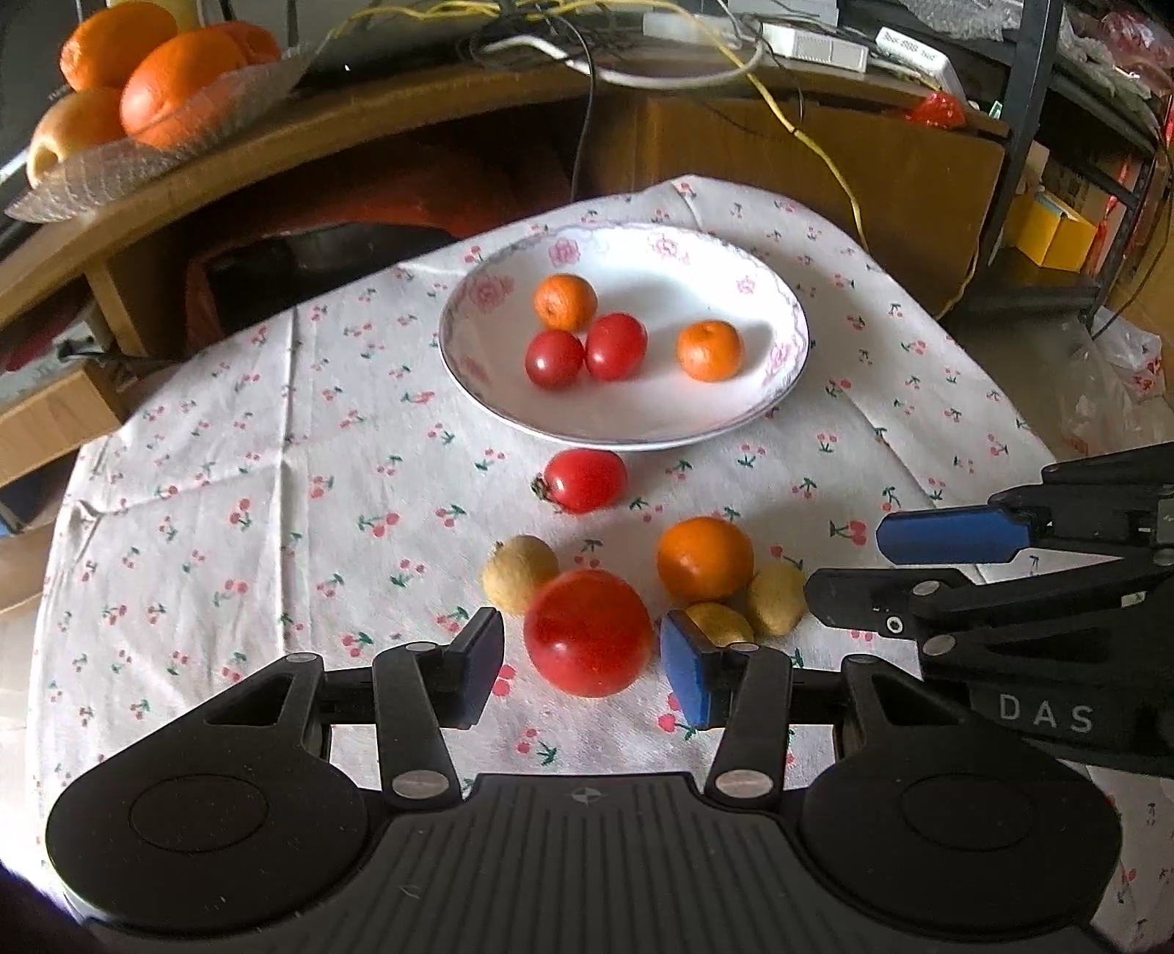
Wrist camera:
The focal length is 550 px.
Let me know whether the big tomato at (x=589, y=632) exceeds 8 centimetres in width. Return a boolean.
False
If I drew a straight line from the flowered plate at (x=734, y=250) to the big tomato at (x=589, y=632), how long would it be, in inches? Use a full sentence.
The direct distance between the flowered plate at (x=734, y=250) and the big tomato at (x=589, y=632) works out to 9.6 inches.
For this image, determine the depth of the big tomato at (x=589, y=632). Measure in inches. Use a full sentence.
From where the picture was taken, the big tomato at (x=589, y=632) is about 5.8 inches away.
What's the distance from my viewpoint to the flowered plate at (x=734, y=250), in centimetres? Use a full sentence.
The camera sees the flowered plate at (x=734, y=250) at a depth of 28.9 centimetres.
